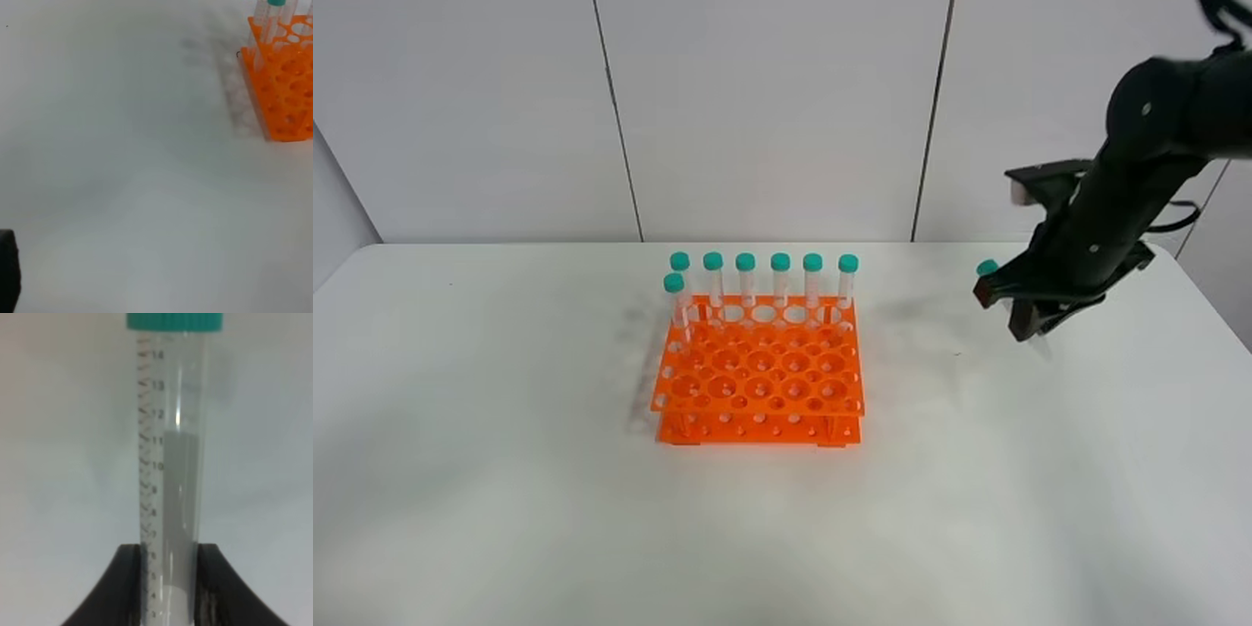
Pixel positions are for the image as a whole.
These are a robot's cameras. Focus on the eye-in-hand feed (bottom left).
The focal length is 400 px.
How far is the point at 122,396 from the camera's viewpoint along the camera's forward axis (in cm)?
21.3

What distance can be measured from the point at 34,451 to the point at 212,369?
10.5 centimetres

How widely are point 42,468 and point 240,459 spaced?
11.1 cm

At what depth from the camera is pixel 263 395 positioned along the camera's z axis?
213mm

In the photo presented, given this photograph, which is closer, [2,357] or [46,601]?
[2,357]

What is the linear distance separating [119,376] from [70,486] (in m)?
0.07

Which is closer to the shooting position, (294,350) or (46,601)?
(294,350)

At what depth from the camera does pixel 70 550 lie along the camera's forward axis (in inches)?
9.27

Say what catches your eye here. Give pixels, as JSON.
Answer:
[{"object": "test tube", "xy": [169, 477]}]

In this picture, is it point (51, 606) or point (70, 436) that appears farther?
point (51, 606)

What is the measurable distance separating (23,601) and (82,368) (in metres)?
0.14

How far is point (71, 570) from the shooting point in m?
0.24

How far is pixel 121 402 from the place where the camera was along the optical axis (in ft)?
0.70

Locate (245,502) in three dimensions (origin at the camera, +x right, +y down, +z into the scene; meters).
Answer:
(0.051, 0.019, 0.229)

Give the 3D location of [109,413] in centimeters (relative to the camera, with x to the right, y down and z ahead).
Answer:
(-2.5, -3.0, 21.5)

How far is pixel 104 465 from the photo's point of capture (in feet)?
0.73

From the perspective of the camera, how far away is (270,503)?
229mm

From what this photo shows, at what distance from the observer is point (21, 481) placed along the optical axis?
225mm
